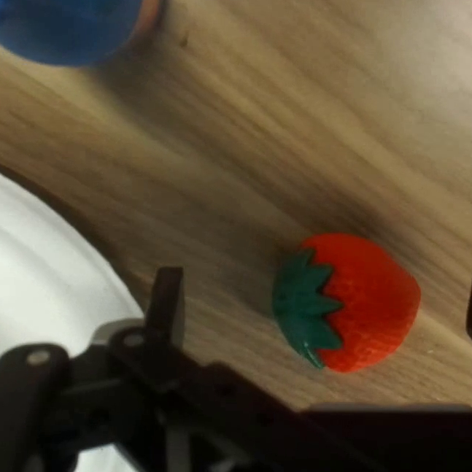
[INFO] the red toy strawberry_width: 4.4 cm
